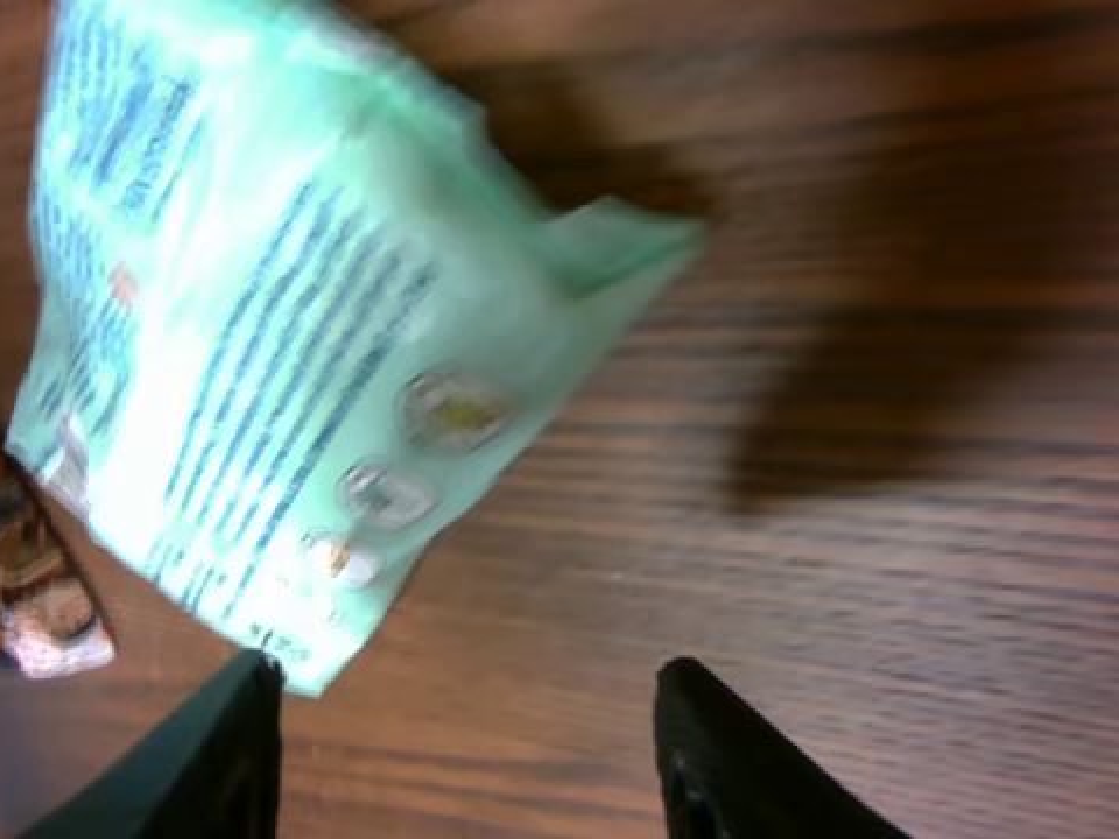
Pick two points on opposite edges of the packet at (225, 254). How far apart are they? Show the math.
Actual size ~ 7.1 cm
Edges: (42, 116), (506, 466)
Size in the image = sqrt((506 - 42)**2 + (466 - 116)**2) = 581 px
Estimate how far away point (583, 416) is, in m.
0.110
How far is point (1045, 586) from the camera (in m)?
0.094
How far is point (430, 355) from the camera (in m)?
0.080
